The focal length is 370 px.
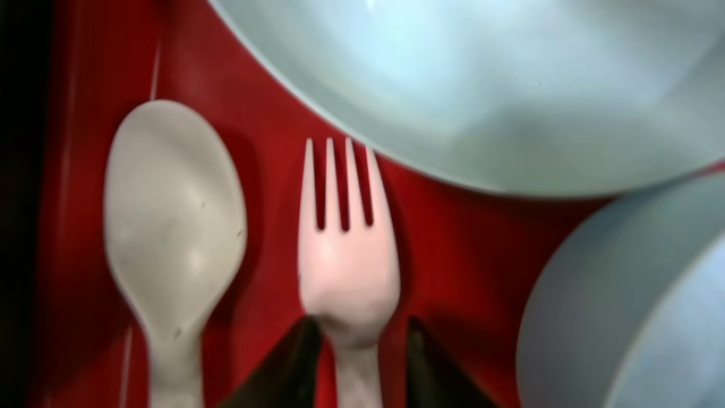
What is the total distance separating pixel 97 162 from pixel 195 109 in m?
0.026

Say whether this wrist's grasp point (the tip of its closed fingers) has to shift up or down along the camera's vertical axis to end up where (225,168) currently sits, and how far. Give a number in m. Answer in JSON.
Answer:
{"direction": "up", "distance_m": 0.043}

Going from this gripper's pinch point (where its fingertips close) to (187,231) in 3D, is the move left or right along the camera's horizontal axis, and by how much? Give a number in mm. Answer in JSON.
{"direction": "left", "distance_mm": 44}

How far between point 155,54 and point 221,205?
42 millimetres

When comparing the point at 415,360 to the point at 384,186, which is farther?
the point at 384,186

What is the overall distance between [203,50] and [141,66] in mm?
16

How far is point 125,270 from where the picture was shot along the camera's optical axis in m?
0.091

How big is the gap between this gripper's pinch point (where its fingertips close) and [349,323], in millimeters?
6

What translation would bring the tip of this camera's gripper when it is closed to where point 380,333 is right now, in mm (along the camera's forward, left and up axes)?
(9, -6, -3)

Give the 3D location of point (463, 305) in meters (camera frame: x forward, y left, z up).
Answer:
(0.110, -0.030, -0.030)

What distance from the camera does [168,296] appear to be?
0.304 feet

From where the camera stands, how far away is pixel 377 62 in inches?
3.82

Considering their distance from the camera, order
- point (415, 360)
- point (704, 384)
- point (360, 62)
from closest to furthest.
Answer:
point (415, 360) → point (360, 62) → point (704, 384)

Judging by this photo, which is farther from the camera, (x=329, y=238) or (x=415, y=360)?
(x=329, y=238)

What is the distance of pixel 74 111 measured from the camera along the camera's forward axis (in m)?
0.084

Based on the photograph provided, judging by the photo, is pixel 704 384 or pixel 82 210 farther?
pixel 704 384

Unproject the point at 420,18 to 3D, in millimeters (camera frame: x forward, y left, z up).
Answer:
(97, -15, 49)

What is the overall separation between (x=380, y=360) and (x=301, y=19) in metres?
0.097

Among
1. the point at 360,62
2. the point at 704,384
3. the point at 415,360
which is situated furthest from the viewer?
the point at 704,384

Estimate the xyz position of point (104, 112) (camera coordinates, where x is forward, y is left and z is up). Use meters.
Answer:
(0.088, 0.062, 0.022)

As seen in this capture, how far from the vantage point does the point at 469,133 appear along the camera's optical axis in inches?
3.94

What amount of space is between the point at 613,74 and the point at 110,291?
0.150 m

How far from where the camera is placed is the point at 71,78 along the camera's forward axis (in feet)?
0.270

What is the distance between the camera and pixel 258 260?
4.04 inches

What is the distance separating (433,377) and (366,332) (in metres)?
0.041

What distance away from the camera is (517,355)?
10.8 cm

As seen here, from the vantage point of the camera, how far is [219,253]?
9.5 centimetres
